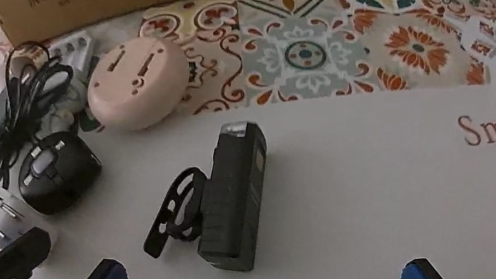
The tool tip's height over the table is 32 millimeters.
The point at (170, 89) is 25 millimeters above the table.
